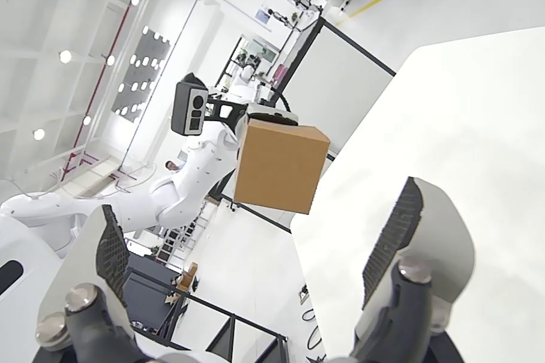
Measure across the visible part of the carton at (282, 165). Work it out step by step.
Physical size ≈ 8.7 cm
Edge pixels: (238, 158), (321, 172)
Size in the image = √((321 - 238)² + (172 - 158)²) = 84 px
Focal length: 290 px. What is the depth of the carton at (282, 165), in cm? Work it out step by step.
Depth = focal length × physical size / size in the image = 290 × 8.7 / 84 = 30.0 cm
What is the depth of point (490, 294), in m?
0.295
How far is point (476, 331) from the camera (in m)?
0.287
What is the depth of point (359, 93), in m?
1.010
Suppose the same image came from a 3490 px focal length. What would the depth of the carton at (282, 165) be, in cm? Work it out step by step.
Depth = focal length × physical size / size in the image = 3490 × 8.7 / 84 = 361.5 cm
